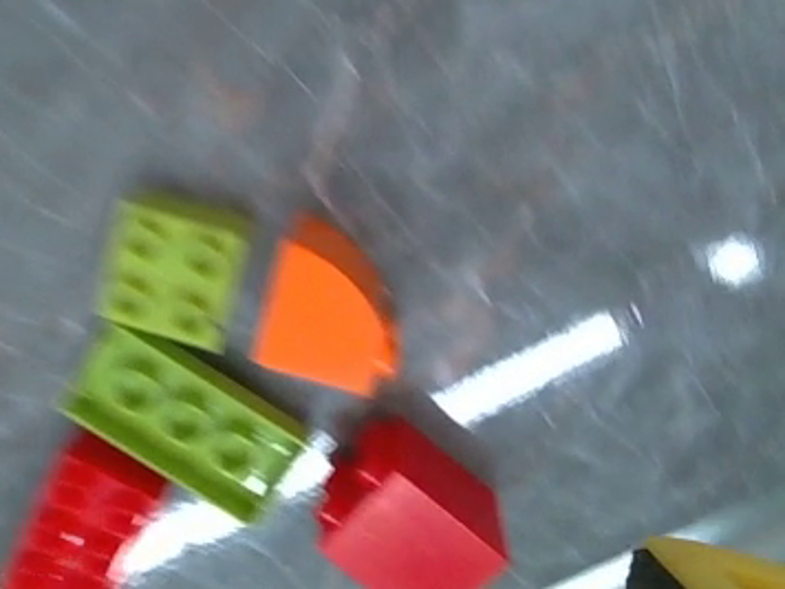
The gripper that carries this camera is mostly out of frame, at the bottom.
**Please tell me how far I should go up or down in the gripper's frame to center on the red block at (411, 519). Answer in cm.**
down by 8.2 centimeters

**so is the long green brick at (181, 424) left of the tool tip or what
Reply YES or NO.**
YES

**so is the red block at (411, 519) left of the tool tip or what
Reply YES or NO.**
NO

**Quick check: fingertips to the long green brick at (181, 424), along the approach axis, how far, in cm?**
12.5 centimeters

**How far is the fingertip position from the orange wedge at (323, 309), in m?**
0.112 meters

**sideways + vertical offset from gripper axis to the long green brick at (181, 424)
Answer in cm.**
left by 3.4 centimeters, down by 7.5 centimeters

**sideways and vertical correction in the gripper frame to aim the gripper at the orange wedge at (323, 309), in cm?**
right by 0.4 centimeters, down by 2.9 centimeters

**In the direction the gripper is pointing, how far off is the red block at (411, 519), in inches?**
3.7 inches

